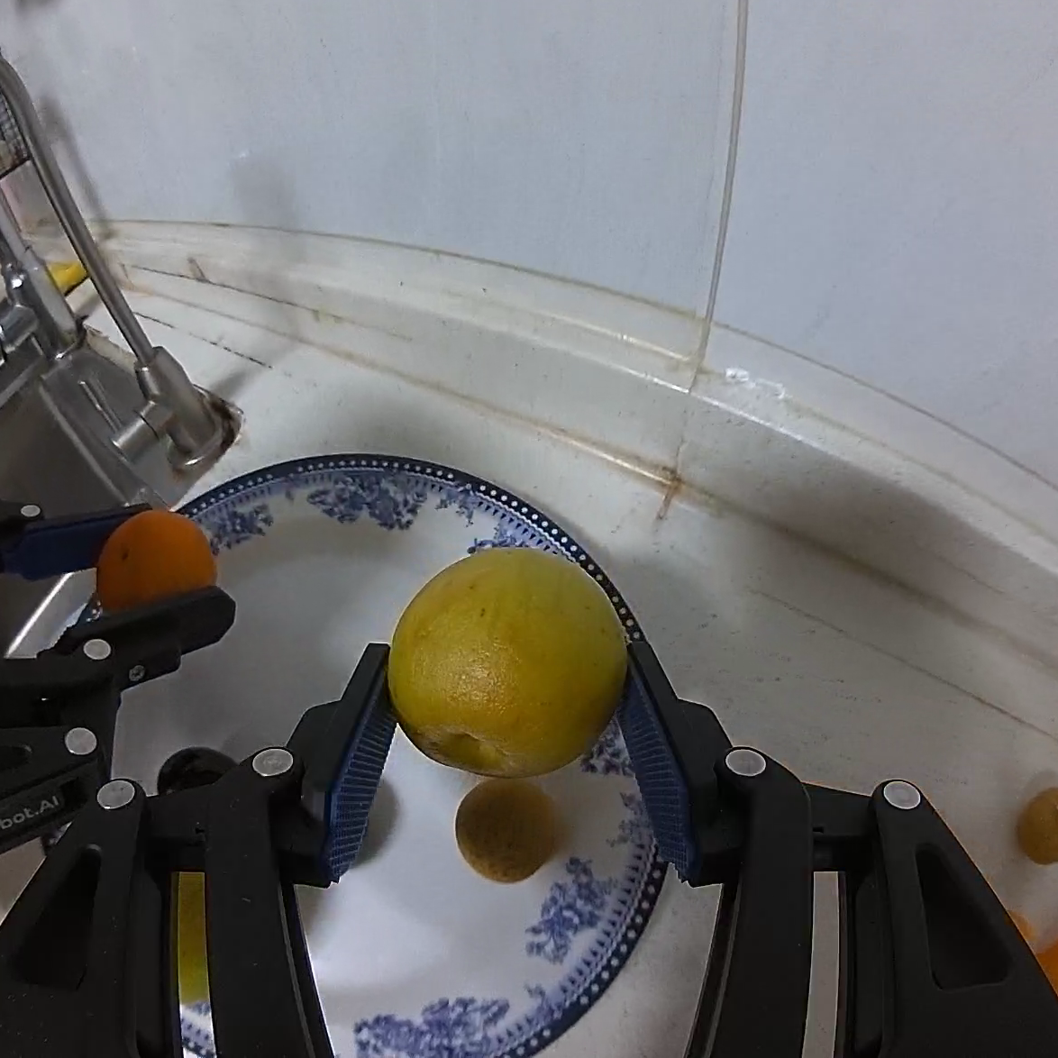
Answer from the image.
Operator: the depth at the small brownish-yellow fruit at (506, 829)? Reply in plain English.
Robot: That's 4.6 inches.
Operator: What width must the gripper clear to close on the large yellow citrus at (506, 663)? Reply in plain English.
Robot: About 1.7 inches across.
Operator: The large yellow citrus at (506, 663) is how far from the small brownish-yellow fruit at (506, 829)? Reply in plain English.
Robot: I get 2.3 inches.
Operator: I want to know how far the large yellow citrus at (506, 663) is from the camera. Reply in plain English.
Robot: Roughly 3.5 inches from the viewpoint.
